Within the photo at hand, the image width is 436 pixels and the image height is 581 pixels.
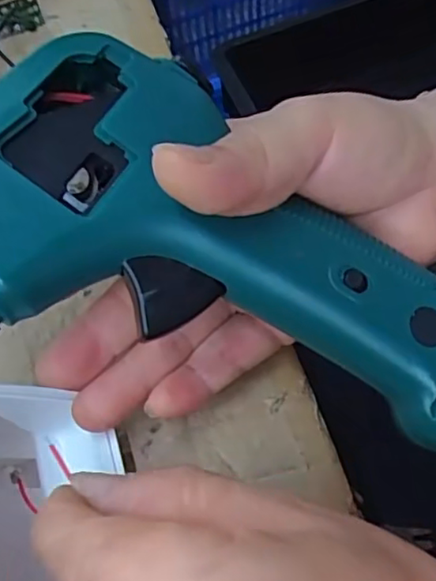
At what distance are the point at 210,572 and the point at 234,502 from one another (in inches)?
1.39

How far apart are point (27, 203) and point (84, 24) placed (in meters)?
0.186

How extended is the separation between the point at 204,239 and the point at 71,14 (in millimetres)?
197

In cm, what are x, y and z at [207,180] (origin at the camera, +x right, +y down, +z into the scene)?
(-0.3, -2.7, 15.6)

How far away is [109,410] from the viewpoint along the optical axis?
0.642 ft

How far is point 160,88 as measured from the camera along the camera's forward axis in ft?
0.610

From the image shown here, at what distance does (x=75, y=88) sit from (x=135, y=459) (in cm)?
12.1

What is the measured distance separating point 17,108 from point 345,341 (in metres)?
0.113

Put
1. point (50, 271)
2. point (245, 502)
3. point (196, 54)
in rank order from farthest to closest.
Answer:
point (196, 54)
point (50, 271)
point (245, 502)

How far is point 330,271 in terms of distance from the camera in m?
0.183

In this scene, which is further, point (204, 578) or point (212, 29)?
point (212, 29)

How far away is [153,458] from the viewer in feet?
0.693

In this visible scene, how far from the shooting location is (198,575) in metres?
0.111

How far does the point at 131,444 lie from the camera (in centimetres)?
21.4

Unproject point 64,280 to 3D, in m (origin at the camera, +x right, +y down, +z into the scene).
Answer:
(-0.042, -0.003, 0.172)

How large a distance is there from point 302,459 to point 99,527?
95 mm

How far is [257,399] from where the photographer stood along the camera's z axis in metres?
0.219

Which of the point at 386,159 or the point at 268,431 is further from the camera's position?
the point at 268,431

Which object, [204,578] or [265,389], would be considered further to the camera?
[265,389]

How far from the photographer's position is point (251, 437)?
212mm

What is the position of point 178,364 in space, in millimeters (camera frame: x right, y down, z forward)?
(-13, 24, 205)

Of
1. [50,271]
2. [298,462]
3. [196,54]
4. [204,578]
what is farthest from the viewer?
[196,54]

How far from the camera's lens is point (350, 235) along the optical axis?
0.190 meters
